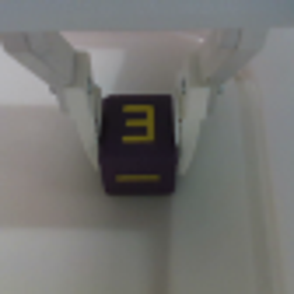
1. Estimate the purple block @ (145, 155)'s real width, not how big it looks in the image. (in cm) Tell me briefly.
3.4 cm or so.
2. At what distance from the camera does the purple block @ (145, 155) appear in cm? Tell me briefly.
Depth: 16.7 cm.
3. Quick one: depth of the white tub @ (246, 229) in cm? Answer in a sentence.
The white tub @ (246, 229) sits about 16.4 cm away.
